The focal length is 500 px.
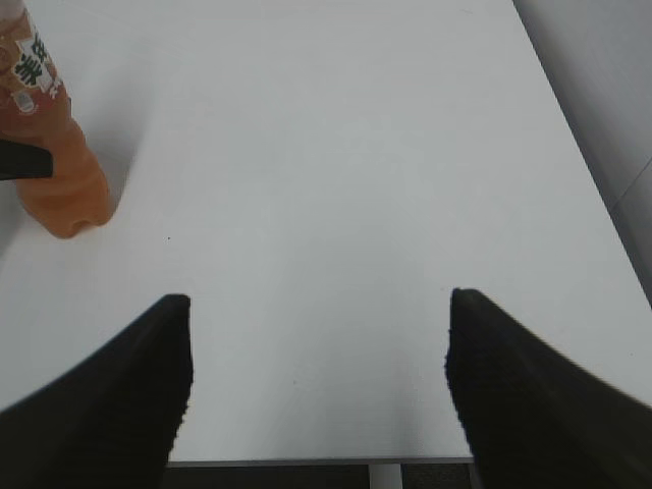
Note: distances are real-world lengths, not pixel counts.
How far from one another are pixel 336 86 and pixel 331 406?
0.329 meters

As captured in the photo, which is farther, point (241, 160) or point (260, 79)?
point (260, 79)

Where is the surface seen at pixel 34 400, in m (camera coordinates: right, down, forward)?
(-0.044, 0.026, 0.076)

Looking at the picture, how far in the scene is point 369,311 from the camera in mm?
368

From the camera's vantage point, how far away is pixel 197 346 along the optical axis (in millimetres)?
345

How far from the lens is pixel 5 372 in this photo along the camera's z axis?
32.8cm

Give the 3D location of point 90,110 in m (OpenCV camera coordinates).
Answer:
(-0.227, -0.110, 0.480)

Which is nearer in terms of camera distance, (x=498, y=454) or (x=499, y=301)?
(x=498, y=454)

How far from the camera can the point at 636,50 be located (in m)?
0.477

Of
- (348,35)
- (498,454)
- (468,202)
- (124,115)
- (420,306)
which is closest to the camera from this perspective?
(498,454)

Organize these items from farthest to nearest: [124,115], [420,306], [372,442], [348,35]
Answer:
[348,35] > [124,115] > [420,306] > [372,442]

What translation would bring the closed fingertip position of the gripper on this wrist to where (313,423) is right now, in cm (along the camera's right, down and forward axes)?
(-0.8, 10.0, 19.8)

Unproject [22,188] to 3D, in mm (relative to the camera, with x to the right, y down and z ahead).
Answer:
(-213, -26, 352)

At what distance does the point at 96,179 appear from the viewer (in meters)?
0.373

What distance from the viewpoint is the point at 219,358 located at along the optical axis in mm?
341

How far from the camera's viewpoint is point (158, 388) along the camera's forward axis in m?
0.097

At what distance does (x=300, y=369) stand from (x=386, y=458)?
7.8cm

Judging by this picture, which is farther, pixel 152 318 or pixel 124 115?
pixel 124 115

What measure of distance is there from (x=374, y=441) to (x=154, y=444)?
0.246 metres

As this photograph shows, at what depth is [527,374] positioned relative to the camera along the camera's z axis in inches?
3.25

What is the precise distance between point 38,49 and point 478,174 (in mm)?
351

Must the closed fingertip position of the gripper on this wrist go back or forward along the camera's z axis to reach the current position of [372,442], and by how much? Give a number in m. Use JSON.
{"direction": "forward", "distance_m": 0.193}

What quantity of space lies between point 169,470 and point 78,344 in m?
0.105

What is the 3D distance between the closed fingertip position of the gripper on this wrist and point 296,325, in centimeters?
24.3

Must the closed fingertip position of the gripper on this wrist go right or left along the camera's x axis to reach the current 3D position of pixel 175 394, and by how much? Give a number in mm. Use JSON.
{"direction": "left", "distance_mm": 31}

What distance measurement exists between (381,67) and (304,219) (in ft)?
0.741

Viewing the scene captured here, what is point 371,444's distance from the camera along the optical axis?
31.4 centimetres
